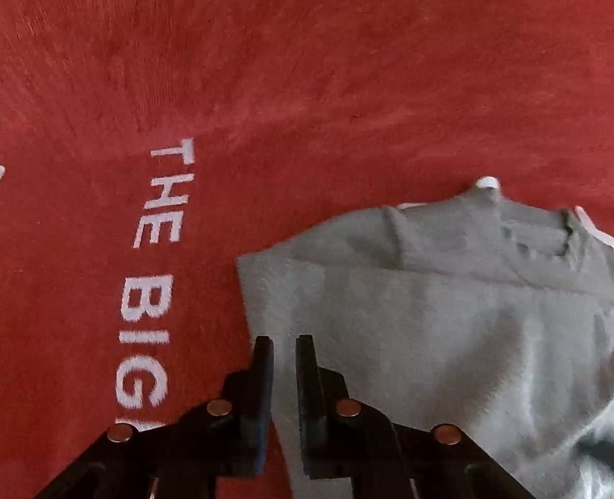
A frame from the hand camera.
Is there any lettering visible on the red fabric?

Yes, there is pale lettering on the red fabric.

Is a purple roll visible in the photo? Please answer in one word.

No

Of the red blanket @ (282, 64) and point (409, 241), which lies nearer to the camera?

the red blanket @ (282, 64)

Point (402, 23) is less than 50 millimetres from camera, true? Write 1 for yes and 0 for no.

0

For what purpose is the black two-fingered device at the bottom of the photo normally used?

Gripping and picking up objects

